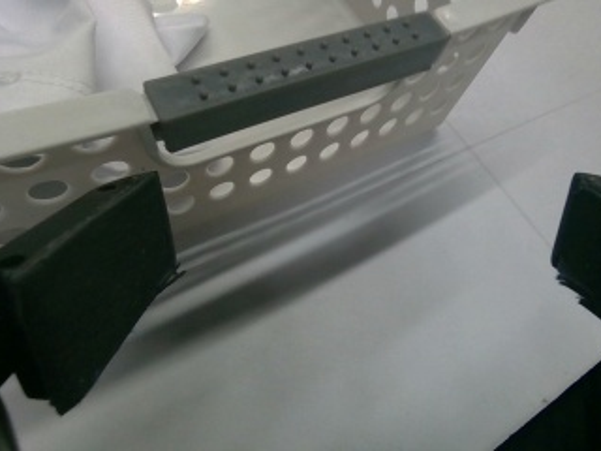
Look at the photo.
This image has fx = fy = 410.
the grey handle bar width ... 1.4cm
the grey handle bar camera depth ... 9.0cm
